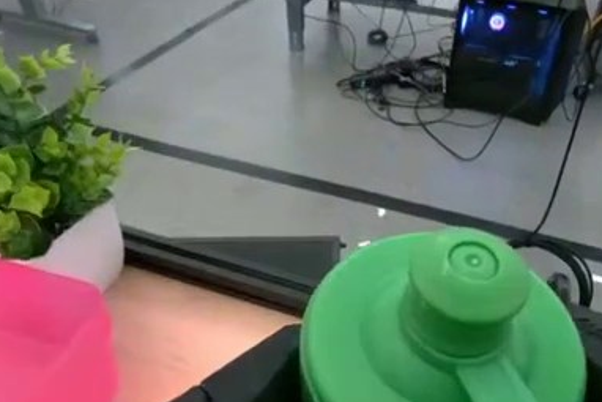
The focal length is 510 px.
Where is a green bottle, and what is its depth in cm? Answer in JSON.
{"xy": [442, 369], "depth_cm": 7.4}
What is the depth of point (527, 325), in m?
0.08
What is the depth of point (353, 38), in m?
2.71
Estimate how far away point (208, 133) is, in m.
2.03
